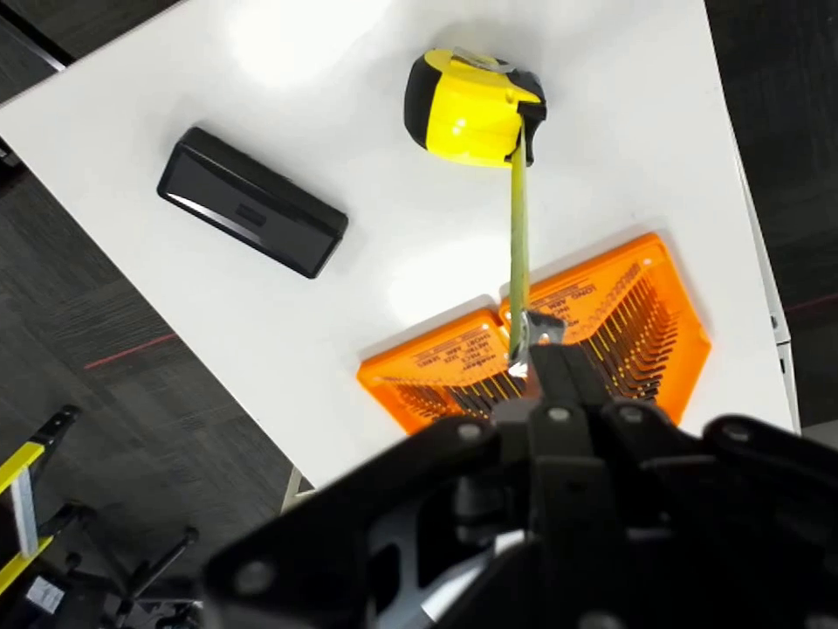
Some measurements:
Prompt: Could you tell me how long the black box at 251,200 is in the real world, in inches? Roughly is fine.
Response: ~5 in

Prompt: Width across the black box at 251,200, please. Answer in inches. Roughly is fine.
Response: ~2 in

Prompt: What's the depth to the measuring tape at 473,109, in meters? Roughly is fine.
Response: ~0.33 m

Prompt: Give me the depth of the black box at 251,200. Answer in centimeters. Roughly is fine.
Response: ~43 cm

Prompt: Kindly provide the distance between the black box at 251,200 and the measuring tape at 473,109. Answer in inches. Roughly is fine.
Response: ~7 in

